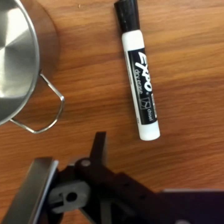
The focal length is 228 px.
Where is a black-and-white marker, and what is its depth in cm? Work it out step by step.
Position in the image: (141, 84)
Endpoints: (127, 71), (148, 68)
Apparent size = sqrt((148 - 127)^2 + (71 - 68)^2) = 21 px
True size: about 1.7 cm
Depth = focal length * true size / apparent size = 228 * 1.7 / 21 = 18.5 cm
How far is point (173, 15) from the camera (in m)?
0.195
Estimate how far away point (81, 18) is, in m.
0.191
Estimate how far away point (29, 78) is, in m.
0.201
